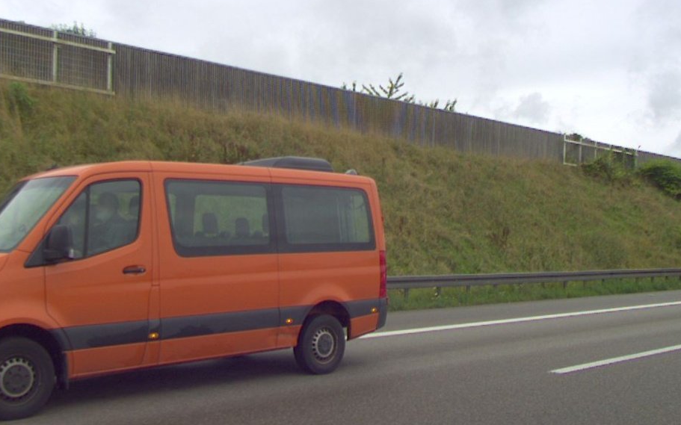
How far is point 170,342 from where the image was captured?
7.17 metres

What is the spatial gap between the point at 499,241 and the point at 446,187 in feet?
12.1

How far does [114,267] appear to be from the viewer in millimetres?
6759

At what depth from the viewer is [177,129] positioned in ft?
84.6

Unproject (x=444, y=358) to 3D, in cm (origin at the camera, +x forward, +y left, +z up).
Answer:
(992, -136, -186)

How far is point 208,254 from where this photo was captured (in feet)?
24.8

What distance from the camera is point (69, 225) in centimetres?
704

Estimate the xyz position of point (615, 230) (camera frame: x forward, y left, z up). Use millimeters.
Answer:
(38979, -13893, -910)

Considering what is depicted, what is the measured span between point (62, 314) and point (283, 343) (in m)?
2.68

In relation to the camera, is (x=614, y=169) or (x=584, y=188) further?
(x=614, y=169)

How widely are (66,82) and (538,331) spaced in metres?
18.3

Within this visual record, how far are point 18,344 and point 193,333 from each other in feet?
5.80

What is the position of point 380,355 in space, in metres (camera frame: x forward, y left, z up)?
(10.00, -0.54, -1.87)

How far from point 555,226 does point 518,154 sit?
1100cm

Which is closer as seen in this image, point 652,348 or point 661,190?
point 652,348

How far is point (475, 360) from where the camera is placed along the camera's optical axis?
32.1 feet

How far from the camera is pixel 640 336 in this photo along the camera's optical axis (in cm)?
1248

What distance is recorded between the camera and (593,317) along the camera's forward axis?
52.9ft

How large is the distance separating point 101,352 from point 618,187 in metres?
45.2

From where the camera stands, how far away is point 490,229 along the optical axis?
31.1m

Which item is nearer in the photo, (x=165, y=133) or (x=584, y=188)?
(x=165, y=133)

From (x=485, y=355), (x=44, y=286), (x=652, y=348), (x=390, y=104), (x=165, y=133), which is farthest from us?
(x=390, y=104)

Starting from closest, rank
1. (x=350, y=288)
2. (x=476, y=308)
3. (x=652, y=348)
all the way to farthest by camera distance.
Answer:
(x=350, y=288), (x=652, y=348), (x=476, y=308)
